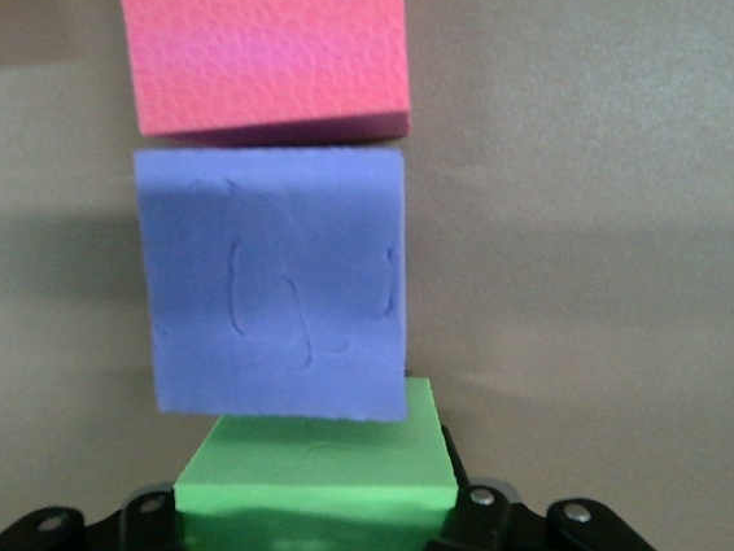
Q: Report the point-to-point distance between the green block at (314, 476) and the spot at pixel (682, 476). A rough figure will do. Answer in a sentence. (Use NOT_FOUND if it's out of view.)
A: My estimate is 0.14m.
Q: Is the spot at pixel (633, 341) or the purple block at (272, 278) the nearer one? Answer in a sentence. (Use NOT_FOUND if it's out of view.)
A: The closer one is the purple block at (272, 278).
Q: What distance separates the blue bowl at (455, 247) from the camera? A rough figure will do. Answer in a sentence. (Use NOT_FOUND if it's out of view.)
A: NOT_FOUND
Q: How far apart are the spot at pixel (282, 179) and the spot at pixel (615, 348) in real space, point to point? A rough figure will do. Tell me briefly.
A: Straight line: 0.13m.
